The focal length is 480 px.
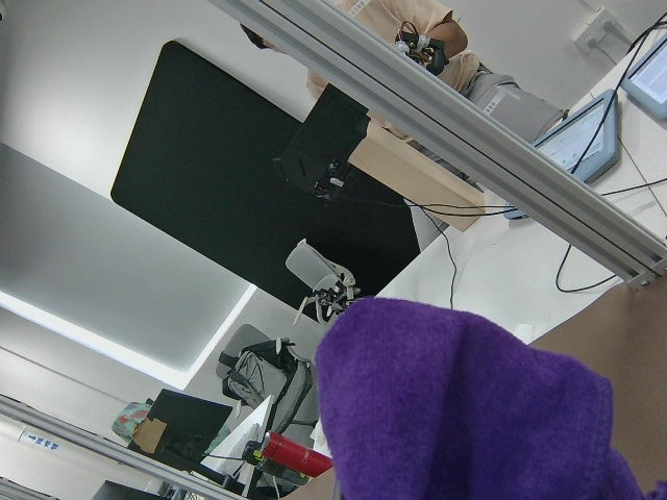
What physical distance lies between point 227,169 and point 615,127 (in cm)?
219.1

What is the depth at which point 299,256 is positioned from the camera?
280.5 cm

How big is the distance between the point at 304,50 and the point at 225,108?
223.1cm

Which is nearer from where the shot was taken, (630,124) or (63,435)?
(630,124)

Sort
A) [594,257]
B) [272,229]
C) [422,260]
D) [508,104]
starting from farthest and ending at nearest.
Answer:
[272,229]
[422,260]
[508,104]
[594,257]

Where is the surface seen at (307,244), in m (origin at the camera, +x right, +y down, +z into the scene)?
(-0.165, -0.026, 2.968)

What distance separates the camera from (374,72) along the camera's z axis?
49.6cm

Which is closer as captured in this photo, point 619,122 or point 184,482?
point 619,122

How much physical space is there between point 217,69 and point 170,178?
0.772m

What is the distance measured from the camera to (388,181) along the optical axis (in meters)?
1.316

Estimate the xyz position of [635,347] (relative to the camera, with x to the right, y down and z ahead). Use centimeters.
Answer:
(36.9, 12.2, 59.0)

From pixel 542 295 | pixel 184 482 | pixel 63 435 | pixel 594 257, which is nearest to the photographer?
pixel 594 257

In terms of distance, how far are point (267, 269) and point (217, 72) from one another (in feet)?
4.176

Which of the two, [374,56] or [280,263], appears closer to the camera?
[374,56]

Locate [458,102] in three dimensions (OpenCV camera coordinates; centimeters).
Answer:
(12.9, -15.3, 50.6)

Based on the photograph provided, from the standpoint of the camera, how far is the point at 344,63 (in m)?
0.497

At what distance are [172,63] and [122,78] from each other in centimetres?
34.3

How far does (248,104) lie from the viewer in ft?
8.367

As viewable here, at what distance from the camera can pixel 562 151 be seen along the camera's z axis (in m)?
1.083

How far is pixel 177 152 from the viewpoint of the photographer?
110.04 inches

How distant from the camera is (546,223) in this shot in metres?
0.581

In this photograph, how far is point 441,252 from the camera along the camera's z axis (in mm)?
1447

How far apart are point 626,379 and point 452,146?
35.3 centimetres
